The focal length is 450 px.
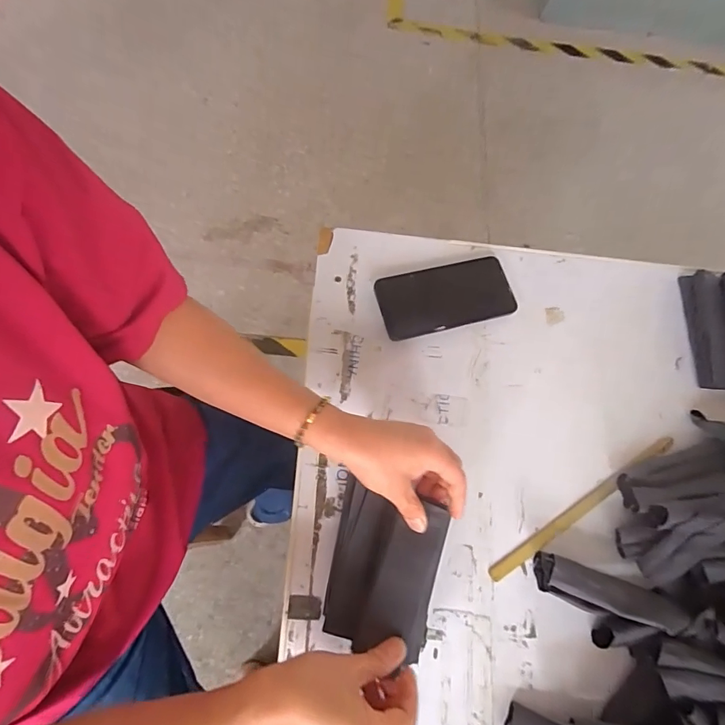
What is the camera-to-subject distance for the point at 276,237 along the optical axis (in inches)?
57.46

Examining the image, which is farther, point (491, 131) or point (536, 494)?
point (491, 131)

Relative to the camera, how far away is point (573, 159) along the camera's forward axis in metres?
1.77

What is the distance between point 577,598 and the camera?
0.46 metres

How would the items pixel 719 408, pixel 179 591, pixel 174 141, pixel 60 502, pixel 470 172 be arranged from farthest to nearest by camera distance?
1. pixel 174 141
2. pixel 470 172
3. pixel 179 591
4. pixel 719 408
5. pixel 60 502

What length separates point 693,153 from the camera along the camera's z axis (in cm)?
179.6

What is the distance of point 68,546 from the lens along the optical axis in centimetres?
27.1

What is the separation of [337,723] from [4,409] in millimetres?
312

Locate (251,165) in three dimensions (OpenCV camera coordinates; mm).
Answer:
(-385, -672, 1546)

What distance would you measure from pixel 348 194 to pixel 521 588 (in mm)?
1271

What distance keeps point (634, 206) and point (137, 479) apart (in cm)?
191.7

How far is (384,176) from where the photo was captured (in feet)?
4.79

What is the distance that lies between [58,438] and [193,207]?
1.34 m

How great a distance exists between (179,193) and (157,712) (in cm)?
143.6

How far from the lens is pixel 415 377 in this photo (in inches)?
20.79

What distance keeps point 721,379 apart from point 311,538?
518mm

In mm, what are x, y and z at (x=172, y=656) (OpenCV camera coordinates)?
(-248, 383, 565)

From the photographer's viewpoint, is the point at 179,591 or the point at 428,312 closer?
the point at 428,312

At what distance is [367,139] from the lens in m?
1.57

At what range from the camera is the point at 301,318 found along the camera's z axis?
1.36 m

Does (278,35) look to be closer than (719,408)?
No

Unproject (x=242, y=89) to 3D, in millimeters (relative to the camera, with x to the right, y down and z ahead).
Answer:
(-444, -997, 1661)

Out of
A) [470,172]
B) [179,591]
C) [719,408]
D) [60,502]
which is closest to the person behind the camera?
[60,502]
